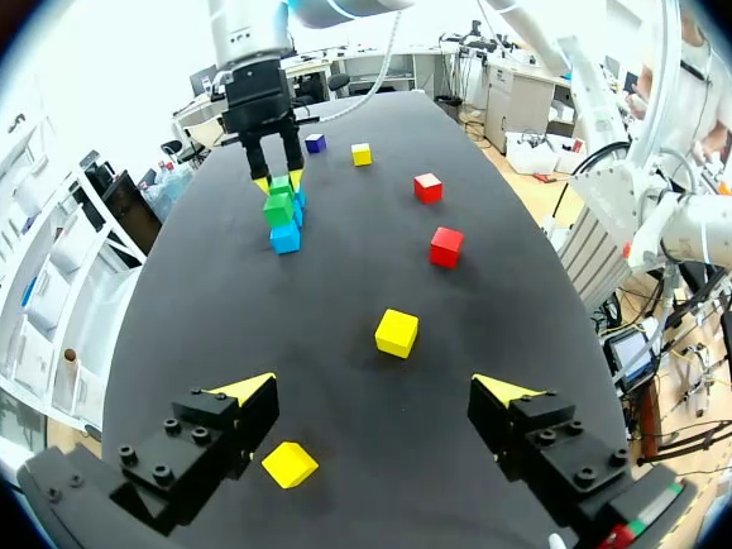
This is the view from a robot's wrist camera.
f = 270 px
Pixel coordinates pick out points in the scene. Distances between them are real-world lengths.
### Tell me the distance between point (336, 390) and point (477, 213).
About 0.292 metres.

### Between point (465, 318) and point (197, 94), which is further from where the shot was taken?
Point (197, 94).

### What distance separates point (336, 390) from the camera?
About 0.230 metres.

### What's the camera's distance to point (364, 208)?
About 0.377 metres.

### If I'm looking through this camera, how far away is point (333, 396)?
About 0.227 metres.

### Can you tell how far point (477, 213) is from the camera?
About 0.346 metres.

